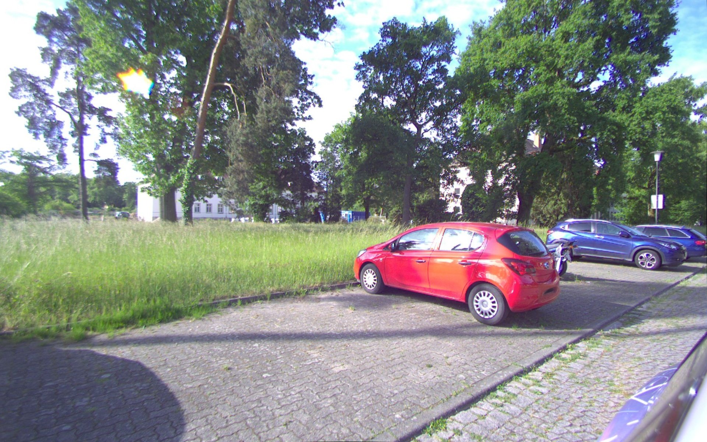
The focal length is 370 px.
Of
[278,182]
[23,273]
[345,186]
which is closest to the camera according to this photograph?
[23,273]

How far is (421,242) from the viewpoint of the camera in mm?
6977

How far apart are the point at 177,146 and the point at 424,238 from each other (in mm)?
22544

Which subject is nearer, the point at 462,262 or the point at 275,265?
the point at 462,262

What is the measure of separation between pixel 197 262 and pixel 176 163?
23.2 m

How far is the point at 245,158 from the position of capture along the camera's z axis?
21634 millimetres

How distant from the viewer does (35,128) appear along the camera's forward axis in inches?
1400

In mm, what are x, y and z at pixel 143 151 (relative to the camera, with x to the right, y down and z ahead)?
(-14321, -4377, 25459)

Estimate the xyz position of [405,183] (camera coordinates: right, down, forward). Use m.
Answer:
(4.90, -2.79, 31.52)

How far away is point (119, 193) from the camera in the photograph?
122 ft

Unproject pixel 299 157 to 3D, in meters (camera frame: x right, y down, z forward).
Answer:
(-7.35, -8.53, 54.33)

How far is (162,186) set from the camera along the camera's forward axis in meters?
26.5

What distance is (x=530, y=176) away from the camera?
102ft

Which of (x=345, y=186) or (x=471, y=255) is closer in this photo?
(x=471, y=255)

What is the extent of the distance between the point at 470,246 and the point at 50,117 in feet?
149

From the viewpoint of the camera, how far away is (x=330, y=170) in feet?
197

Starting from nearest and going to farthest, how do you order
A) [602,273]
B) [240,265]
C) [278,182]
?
[240,265], [602,273], [278,182]

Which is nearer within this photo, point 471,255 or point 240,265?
point 471,255

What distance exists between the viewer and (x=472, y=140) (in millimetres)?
26954

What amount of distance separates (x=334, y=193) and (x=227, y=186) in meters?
32.9

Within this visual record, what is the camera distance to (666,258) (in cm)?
1189

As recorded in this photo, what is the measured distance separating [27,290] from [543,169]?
32.9 m

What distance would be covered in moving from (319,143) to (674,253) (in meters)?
44.7
